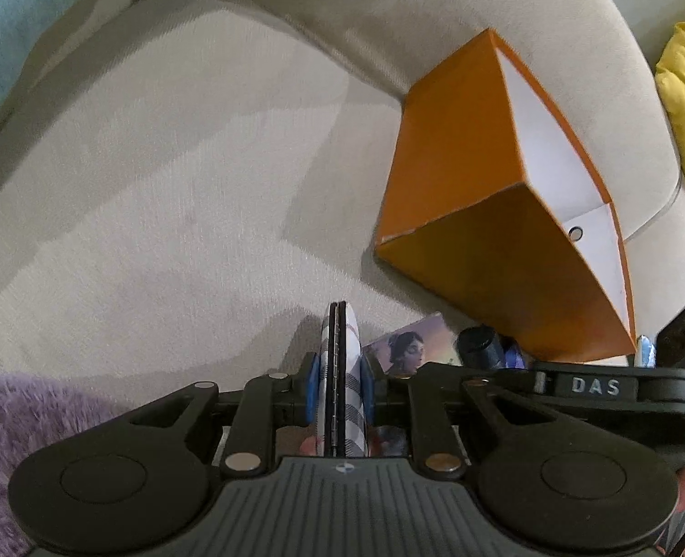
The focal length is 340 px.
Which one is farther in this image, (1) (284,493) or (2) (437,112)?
(2) (437,112)

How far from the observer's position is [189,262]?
16.7 centimetres

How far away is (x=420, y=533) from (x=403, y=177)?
0.227m

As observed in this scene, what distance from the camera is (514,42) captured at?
0.735 ft

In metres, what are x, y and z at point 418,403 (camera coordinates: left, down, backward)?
(-0.020, 0.033, -0.084)

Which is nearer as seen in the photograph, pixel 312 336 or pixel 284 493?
pixel 284 493

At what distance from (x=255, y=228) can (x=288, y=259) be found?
1.07 inches

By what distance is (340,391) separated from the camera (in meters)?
0.122

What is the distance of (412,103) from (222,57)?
171 millimetres

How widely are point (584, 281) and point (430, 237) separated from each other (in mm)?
105

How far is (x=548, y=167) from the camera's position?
12.28 inches

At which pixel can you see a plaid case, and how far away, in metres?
(343,369), 0.128 metres

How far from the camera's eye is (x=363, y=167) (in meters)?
0.245

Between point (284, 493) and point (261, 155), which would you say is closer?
point (284, 493)

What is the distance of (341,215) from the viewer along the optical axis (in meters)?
0.225

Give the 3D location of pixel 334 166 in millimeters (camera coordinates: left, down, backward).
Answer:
(6, -79, -230)

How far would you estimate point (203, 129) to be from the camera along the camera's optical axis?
18.3 centimetres

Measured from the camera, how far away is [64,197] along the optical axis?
0.133m
